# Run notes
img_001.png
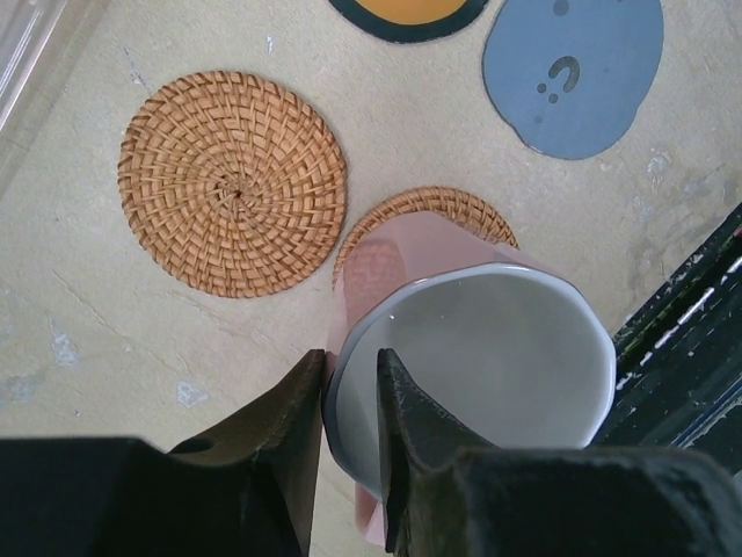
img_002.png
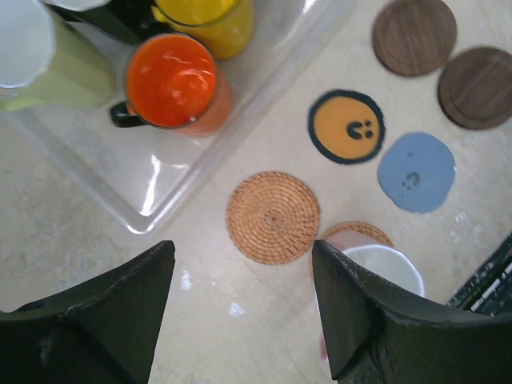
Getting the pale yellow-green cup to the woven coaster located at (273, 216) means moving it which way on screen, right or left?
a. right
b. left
a

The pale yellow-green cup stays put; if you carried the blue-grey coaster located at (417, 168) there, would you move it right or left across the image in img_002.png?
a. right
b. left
b

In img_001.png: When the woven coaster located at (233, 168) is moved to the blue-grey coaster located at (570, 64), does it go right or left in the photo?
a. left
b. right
b

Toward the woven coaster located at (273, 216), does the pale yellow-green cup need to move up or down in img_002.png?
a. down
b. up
a

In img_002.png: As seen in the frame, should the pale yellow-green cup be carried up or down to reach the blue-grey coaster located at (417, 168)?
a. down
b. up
a

